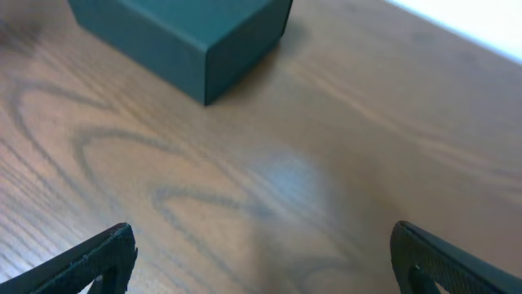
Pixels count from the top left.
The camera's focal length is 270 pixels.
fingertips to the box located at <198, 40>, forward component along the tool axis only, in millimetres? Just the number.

184

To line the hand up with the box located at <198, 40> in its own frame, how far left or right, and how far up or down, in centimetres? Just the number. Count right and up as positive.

-6, 6

